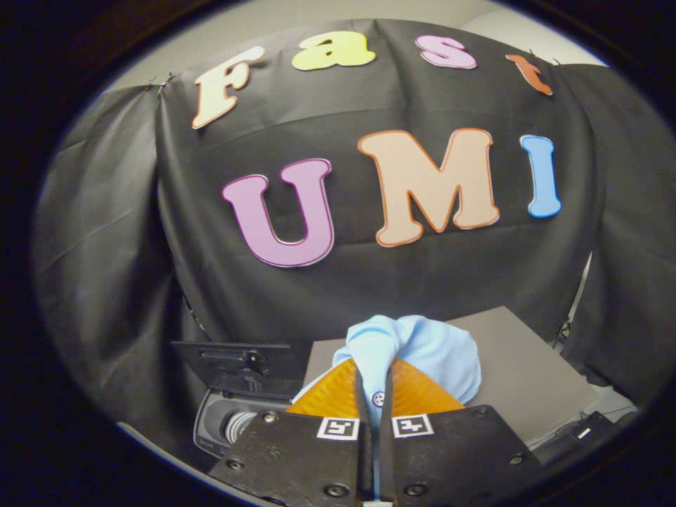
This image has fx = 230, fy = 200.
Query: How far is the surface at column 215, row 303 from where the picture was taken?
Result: That's 66.0 centimetres.
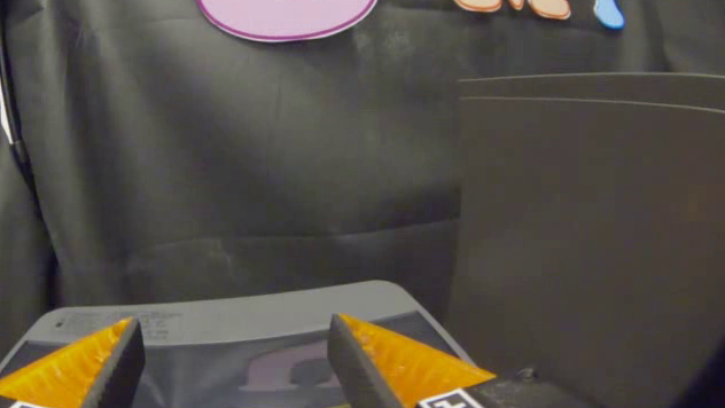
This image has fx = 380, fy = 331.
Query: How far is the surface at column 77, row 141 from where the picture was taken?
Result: That's 28.1 centimetres.
